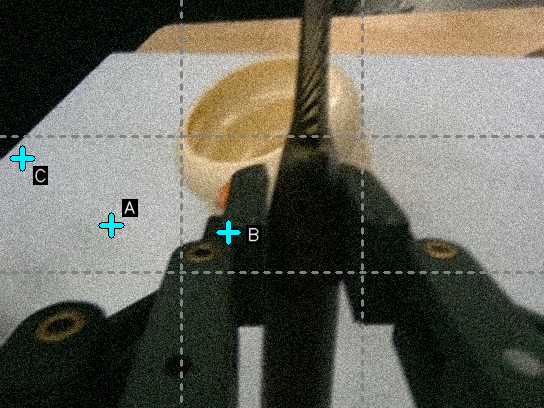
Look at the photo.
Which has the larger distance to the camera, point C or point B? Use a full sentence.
Between point C and point B, the greater distance from the camera belongs to point C.
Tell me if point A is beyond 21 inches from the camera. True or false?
false
